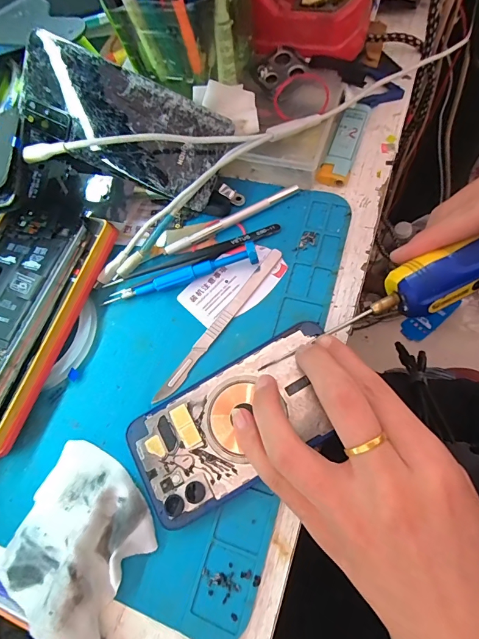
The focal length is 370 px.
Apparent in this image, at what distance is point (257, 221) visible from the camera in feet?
0.93

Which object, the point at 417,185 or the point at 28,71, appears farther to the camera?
the point at 417,185

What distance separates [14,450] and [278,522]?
0.18 metres

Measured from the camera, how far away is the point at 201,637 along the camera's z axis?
0.640 feet

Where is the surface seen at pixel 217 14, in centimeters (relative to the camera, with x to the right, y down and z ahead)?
(-1.4, -19.6, 23.8)

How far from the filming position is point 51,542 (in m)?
0.21

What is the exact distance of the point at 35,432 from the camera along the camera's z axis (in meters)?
0.25

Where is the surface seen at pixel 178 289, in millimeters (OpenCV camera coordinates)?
(-45, -22, 271)

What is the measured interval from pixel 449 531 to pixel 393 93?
322 millimetres

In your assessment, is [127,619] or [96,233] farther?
[96,233]

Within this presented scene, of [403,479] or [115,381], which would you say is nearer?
[403,479]

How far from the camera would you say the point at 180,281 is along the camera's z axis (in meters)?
0.27

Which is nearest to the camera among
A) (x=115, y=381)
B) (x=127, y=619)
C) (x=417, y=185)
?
(x=127, y=619)

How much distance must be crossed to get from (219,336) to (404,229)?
0.86 meters

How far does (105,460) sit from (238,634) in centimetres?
12.1

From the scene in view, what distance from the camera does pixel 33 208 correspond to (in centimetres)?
28.9

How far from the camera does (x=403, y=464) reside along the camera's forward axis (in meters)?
0.17

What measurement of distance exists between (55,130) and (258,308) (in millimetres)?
200

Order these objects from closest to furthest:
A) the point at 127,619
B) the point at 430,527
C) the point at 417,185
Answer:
the point at 430,527 → the point at 127,619 → the point at 417,185

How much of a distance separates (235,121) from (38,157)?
14.0cm

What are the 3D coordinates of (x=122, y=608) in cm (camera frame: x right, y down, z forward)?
(-6.6, 16.2, 20.7)

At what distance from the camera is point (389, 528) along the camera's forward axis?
0.17m

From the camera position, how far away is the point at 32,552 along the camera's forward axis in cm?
21.3
